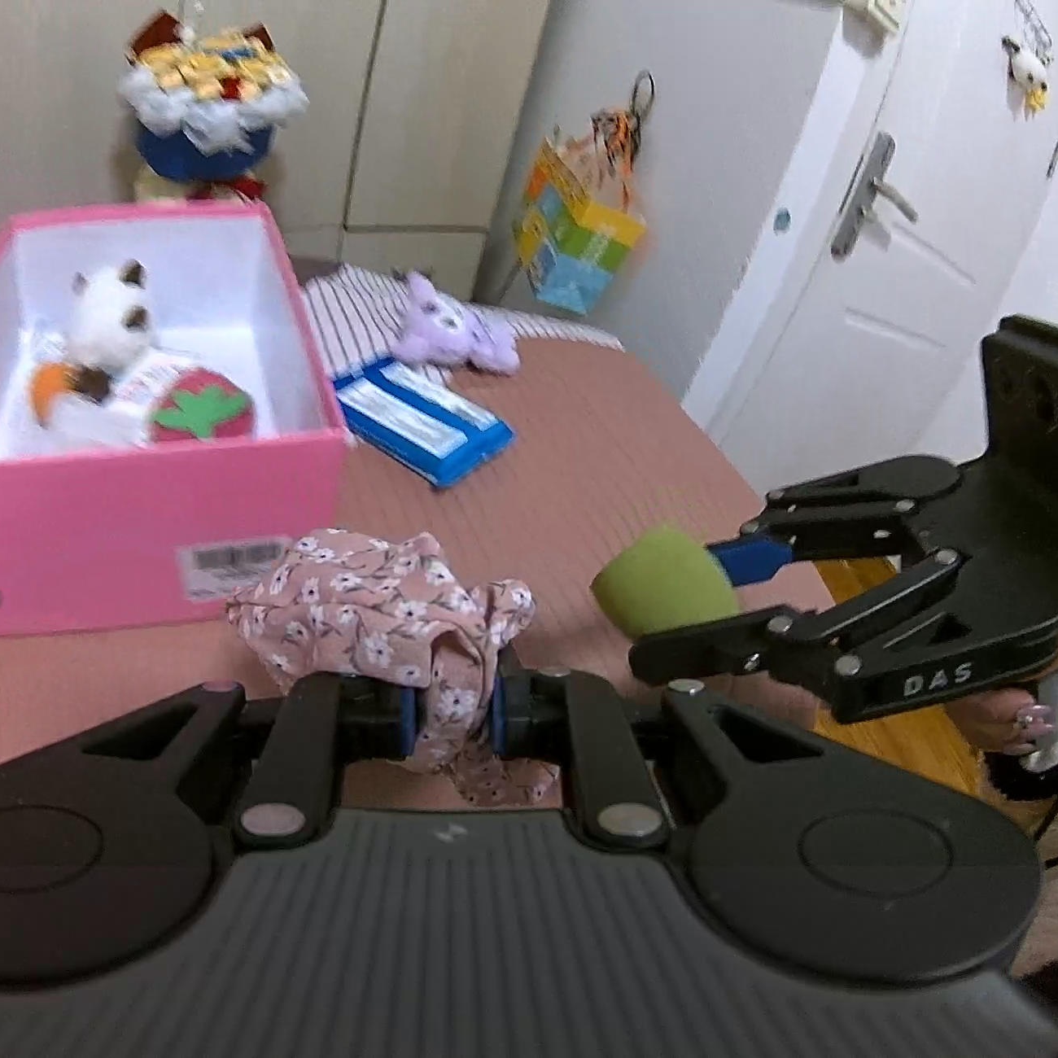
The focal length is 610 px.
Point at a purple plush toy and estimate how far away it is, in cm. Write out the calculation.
Location: (453, 334)
Edge pixels: (403, 316), (515, 341)
Apparent span = sqrt((515 - 403)^2 + (341 - 316)^2) = 115 px
True span ≈ 9.6 cm
Distance = focal length * true span / apparent span = 610 * 9.6 / 115 = 50.9 cm
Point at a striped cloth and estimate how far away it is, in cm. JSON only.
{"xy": [351, 314], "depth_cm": 50.3}
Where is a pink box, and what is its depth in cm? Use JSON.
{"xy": [115, 522], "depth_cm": 21.1}
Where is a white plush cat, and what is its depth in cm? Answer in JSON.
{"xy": [111, 326], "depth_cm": 34.7}
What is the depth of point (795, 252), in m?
0.72
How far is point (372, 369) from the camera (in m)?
0.44
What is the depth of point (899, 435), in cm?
118.3
